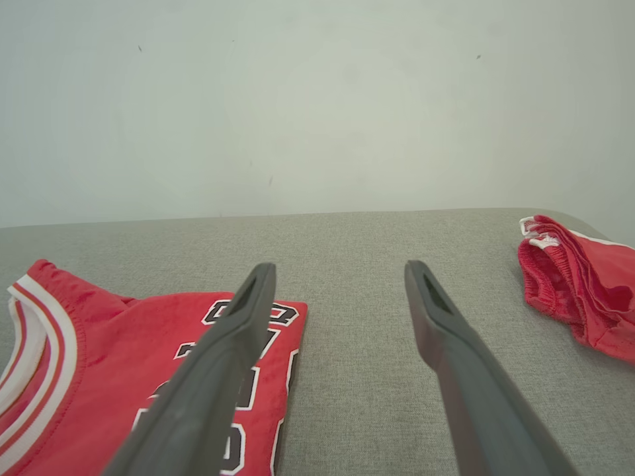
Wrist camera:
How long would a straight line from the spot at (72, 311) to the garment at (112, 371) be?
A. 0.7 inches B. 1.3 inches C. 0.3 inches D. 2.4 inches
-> D.
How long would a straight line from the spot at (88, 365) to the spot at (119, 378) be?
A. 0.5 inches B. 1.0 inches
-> B.
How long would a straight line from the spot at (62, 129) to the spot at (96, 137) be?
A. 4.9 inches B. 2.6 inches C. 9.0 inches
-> B.
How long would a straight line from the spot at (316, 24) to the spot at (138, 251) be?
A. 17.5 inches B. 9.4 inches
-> A.
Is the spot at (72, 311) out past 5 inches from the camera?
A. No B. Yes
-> B.
